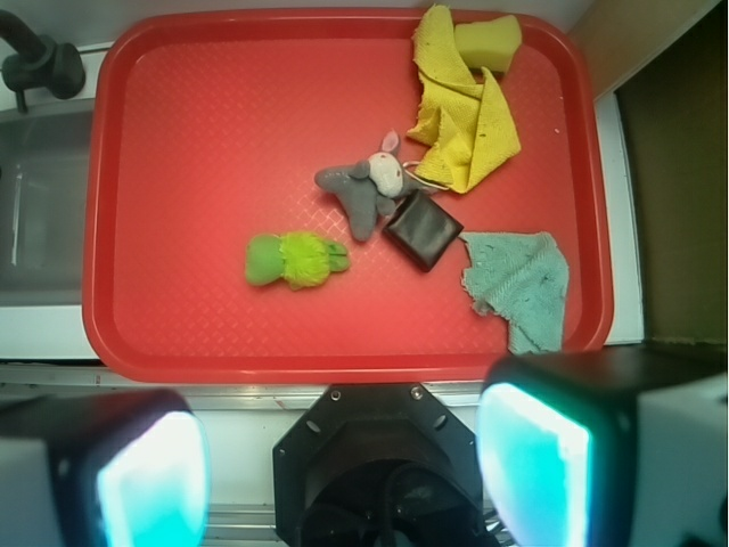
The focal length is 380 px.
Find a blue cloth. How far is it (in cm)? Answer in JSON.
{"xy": [518, 284], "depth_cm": 28.1}
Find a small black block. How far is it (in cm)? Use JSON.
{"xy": [423, 229], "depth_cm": 28.0}
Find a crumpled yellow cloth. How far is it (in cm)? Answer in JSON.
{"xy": [466, 113], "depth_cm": 28.9}
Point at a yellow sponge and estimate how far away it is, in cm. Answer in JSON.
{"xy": [488, 41], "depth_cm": 28.8}
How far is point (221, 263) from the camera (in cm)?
30.1
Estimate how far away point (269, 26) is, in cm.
30.6
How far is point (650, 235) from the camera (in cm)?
29.8
